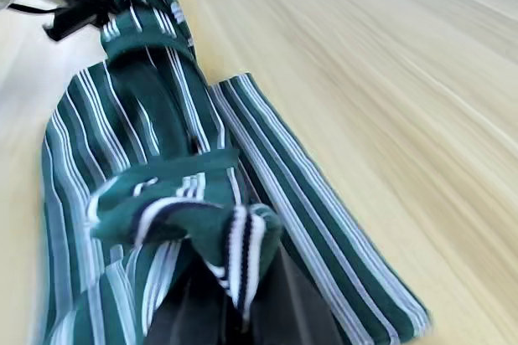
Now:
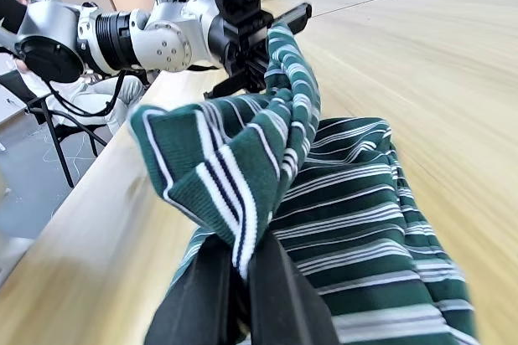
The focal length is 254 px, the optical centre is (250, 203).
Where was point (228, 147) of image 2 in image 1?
moved
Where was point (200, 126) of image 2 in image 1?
moved
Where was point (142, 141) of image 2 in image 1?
moved
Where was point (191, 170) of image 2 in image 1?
moved
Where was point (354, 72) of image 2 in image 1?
[217, 42]
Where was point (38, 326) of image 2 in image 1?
out of view
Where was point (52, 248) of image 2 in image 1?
out of view
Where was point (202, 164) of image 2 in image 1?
moved
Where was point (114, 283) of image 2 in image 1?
out of view
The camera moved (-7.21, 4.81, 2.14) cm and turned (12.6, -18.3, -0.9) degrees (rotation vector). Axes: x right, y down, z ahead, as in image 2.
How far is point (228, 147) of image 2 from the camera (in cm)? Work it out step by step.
Match in image 1: it moved, so can't triangulate
Depth by eye: about 7.4 cm
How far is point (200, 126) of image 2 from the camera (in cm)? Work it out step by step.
Match in image 1: it moved, so can't triangulate
Depth by eye: about 8.2 cm
